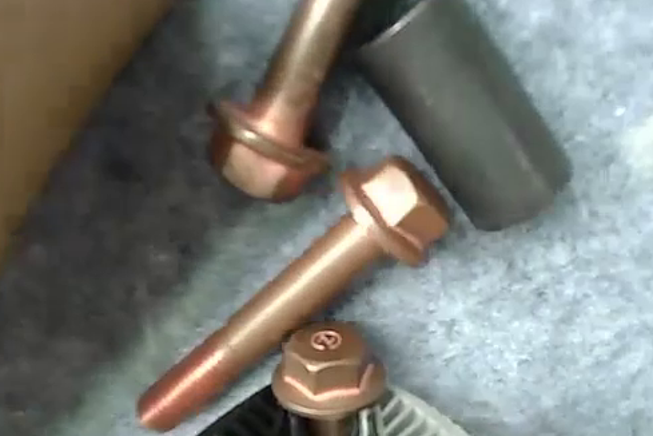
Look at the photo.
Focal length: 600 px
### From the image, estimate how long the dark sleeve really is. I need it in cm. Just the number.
3.9

